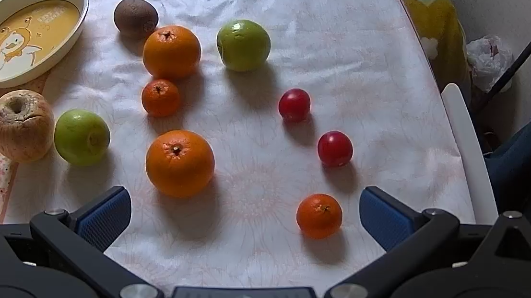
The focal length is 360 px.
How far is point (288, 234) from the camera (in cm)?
28.0
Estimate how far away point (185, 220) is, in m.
0.289
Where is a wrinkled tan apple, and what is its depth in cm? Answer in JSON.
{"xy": [21, 124], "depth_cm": 28.0}
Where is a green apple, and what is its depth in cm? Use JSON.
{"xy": [82, 136], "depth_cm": 29.1}
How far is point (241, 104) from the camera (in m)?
0.357
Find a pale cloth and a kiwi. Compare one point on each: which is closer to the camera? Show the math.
Pale cloth: at (333, 12), depth ≈ 43.7 cm
Kiwi: at (135, 16), depth ≈ 39.5 cm
Compare the depths: 39.5 < 43.7
Answer: kiwi
